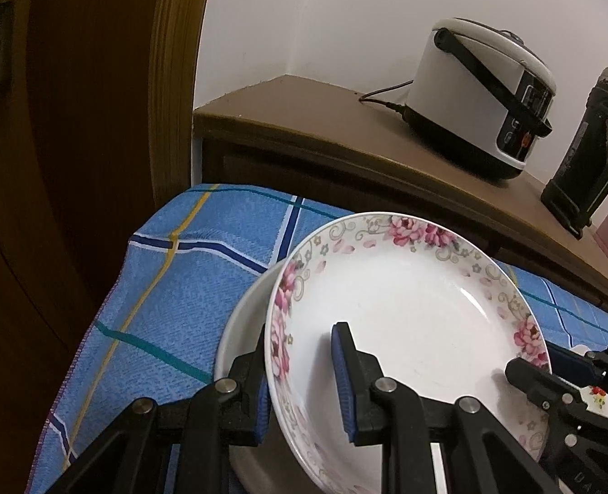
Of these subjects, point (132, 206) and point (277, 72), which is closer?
point (132, 206)

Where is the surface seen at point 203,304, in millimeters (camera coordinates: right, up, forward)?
(-55, -31, 144)

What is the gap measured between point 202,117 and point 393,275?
23.6cm

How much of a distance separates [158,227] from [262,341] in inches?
5.74

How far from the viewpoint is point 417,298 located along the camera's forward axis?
158mm

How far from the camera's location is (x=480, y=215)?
0.262 meters

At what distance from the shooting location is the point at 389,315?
0.147m

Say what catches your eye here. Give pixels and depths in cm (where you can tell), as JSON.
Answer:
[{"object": "plain white bowl", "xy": [236, 329], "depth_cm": 12.7}, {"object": "cloth-covered table", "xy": [174, 291], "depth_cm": 14.8}, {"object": "rice cooker", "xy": [483, 97], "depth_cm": 24.2}, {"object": "wooden cabinet", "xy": [301, 128], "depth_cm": 26.1}, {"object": "black flask", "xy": [591, 146]}]

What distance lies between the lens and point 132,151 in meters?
0.198

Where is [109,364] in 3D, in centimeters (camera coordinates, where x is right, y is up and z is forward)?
(-10.3, -6.1, 11.1)

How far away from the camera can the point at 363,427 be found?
2.44 inches

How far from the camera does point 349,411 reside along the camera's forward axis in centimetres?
7.0

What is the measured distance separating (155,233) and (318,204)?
0.138m

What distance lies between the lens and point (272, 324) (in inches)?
3.85

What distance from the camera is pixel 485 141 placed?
27.1 centimetres

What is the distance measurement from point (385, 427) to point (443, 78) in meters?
0.369

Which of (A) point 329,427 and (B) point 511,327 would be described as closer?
(A) point 329,427

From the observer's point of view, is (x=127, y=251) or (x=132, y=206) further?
(x=132, y=206)
